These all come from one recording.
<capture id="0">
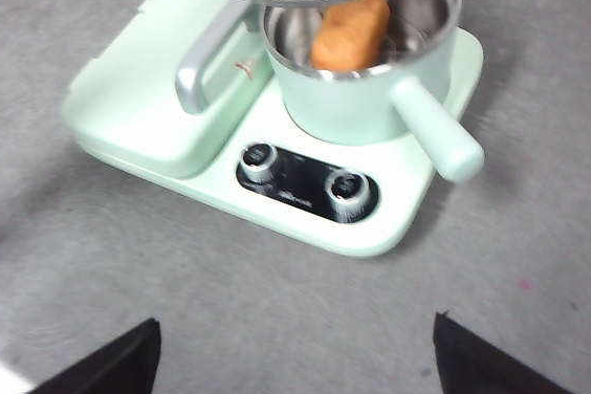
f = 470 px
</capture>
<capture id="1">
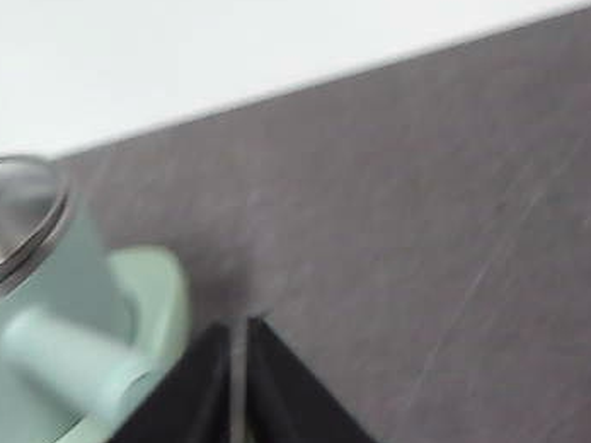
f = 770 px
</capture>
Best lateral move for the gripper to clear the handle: right.
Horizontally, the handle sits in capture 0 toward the right.
